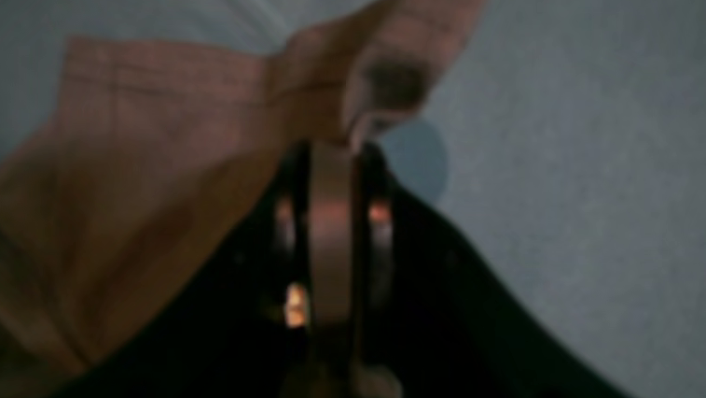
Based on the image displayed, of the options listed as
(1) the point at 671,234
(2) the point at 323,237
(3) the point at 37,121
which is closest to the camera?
(2) the point at 323,237

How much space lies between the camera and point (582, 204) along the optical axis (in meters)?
0.132

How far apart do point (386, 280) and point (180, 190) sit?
0.270 ft

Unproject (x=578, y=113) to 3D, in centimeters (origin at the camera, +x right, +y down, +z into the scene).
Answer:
(5.7, -2.1, 12.9)

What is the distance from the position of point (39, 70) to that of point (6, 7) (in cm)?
2.7

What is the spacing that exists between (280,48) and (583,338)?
0.116 meters

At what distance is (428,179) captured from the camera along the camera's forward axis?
0.466 ft

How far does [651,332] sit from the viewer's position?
13.0 centimetres

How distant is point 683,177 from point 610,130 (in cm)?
2.0

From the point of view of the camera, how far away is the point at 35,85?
182 millimetres

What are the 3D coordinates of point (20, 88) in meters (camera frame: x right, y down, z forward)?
(-0.121, -0.040, 0.184)

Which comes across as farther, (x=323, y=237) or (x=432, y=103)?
(x=432, y=103)

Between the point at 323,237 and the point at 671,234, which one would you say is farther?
the point at 671,234

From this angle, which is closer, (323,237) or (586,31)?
(323,237)

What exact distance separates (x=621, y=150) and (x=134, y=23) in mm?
149

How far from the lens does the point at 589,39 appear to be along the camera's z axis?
12.7cm

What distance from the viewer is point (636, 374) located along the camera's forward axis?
131 mm

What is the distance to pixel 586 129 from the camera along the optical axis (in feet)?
0.424

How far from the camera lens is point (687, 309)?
0.416ft

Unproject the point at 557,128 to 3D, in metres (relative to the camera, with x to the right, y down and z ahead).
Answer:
(0.052, -0.018, 0.131)

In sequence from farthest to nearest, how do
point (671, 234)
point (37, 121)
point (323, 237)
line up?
1. point (37, 121)
2. point (671, 234)
3. point (323, 237)

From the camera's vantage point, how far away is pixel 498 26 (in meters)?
0.132

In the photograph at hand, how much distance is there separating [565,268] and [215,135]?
102 mm
